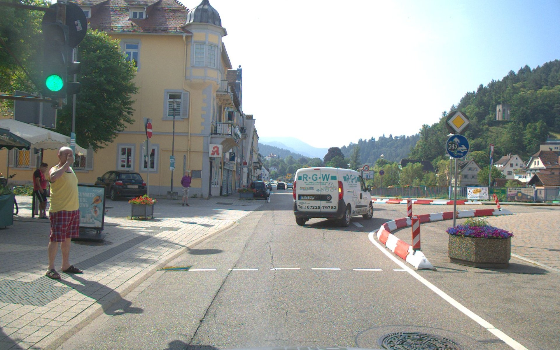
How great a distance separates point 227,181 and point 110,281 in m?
39.3

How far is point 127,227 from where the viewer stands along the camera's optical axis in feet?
43.1

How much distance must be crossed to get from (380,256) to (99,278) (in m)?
5.21

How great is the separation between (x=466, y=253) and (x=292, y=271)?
3.38m

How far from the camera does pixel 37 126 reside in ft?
45.4

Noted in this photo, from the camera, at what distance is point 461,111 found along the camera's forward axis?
1213 centimetres

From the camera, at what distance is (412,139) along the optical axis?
29.5 ft

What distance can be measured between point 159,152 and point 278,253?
23696 millimetres

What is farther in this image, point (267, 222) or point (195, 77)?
point (195, 77)

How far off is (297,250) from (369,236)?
3151 mm

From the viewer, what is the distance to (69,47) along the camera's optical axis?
19.2 ft

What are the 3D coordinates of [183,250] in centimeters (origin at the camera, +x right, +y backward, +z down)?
(-215, -995, 158)

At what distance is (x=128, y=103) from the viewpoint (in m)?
26.7

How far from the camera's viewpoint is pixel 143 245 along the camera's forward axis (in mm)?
10070

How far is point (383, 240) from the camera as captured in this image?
11594mm

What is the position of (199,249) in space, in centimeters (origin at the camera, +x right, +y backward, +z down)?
(-187, -1036, 161)

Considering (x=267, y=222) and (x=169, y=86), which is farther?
(x=169, y=86)

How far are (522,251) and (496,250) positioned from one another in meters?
2.30

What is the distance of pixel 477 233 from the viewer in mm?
8617

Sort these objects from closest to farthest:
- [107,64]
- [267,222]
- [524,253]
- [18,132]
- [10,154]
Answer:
1. [524,253]
2. [18,132]
3. [10,154]
4. [267,222]
5. [107,64]

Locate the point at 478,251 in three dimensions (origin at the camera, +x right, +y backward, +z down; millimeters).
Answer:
(3497, -8497, 1370)

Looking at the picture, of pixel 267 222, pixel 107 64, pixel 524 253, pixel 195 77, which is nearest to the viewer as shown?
pixel 524 253

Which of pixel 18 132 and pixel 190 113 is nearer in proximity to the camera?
pixel 18 132
